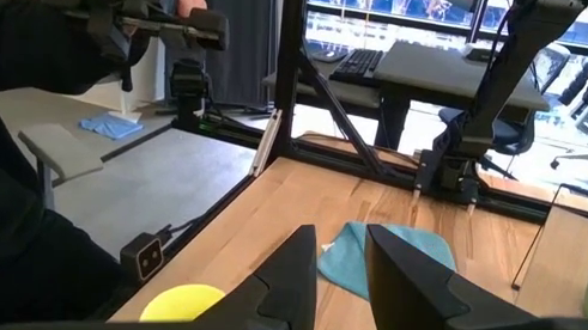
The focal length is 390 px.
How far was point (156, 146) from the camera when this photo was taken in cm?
274.0

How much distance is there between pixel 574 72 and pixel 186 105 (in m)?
3.421

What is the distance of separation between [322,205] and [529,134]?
219.8 cm

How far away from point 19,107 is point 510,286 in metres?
3.556

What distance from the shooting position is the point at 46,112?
119.60 inches

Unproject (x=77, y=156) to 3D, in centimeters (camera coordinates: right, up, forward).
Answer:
(-52.6, 2.1, 96.4)

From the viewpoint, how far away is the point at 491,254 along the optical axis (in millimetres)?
639

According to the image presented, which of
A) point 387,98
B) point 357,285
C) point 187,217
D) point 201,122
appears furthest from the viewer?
point 187,217

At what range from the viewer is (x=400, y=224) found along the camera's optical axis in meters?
0.694

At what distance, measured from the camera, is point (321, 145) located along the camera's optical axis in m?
0.919

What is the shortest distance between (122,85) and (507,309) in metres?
3.210

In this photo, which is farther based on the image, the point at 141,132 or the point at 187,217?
the point at 141,132

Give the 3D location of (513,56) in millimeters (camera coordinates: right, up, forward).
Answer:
(327, 162, 569)

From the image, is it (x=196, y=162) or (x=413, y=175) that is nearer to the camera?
(x=413, y=175)

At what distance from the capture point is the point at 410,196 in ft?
2.573

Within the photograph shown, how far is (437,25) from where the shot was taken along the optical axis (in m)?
3.532

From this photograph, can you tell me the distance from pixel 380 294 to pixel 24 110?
3609mm

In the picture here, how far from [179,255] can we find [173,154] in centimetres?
219.2

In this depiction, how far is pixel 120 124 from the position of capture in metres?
2.993

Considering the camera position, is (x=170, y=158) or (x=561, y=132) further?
(x=561, y=132)

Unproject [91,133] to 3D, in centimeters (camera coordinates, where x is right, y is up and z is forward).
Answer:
(-143.4, 22.3, 281.7)

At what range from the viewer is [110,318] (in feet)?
1.514

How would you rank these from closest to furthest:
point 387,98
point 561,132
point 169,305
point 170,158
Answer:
point 169,305
point 387,98
point 170,158
point 561,132
